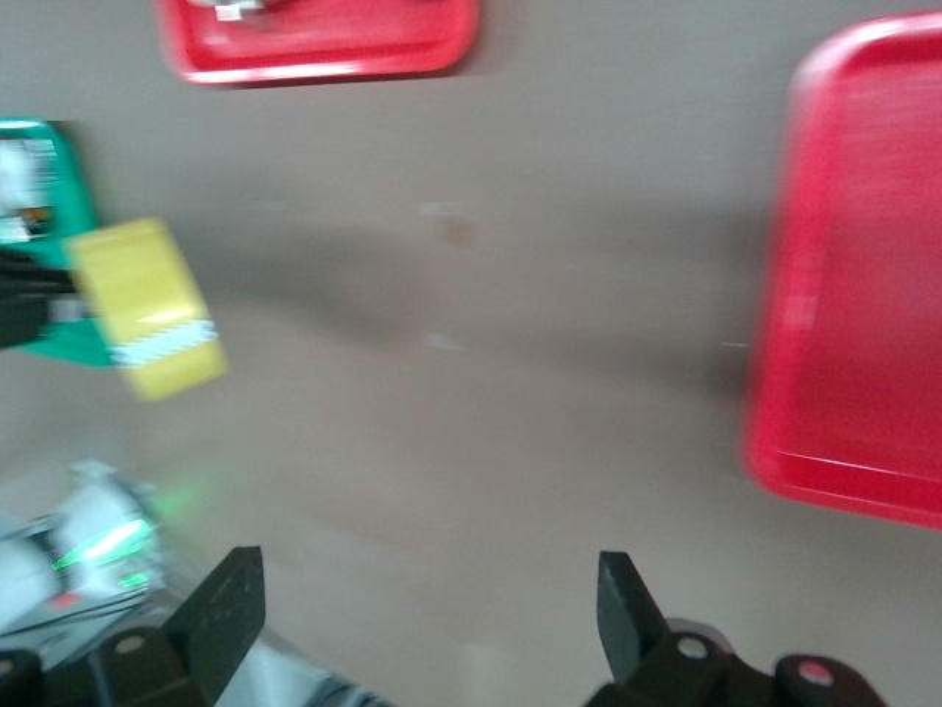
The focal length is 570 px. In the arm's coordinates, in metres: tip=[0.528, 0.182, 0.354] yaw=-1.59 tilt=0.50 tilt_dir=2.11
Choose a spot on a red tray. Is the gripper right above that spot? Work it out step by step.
Red tray: at (845, 405)
Going straight down, the gripper lands at: (640, 282)
Error right in the image: about 0.162 m
Error up in the image: about -0.079 m
Image right, in the arm's axes = (cos(yaw), sin(yaw)) = (cos(-1.59), sin(-1.59)) = (-0.019, -1.000)
Image up, in the arm's axes = (-sin(yaw), cos(yaw)) = (1.000, -0.019)
Move = error right * image right + error up * image up = 0.162 * (-0.019, -1.000) + (-0.079) * (1.000, -0.019) = (-0.082, -0.160) m
Target = tip + move = (0.528, 0.182) + (-0.082, -0.160) = (0.446, 0.022) m
Length of the move = sqrt((-0.082)^2 + (-0.160)^2) = 0.180 m
Lined up (within 0.02 m)? 0.180 >= 0.02, so no
